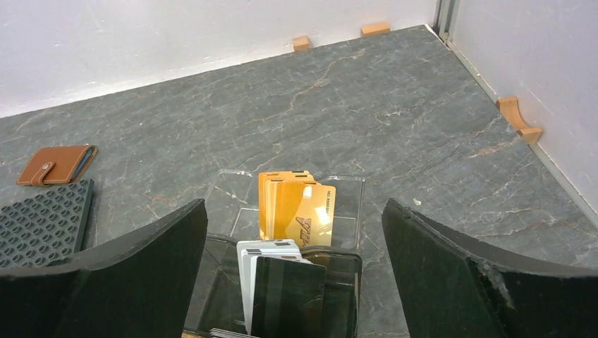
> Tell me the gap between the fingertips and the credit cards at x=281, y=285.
13.6 centimeters
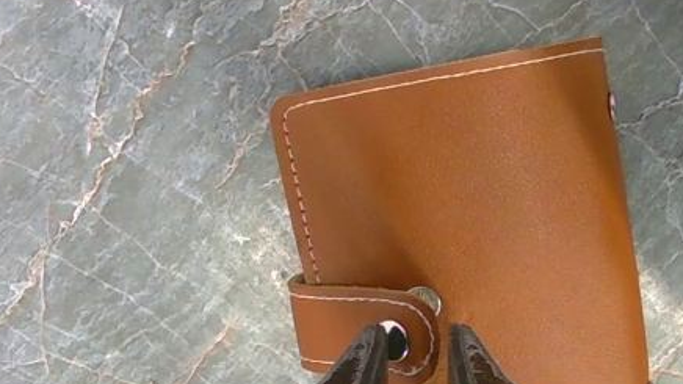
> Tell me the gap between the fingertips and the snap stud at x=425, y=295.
1.2 centimeters
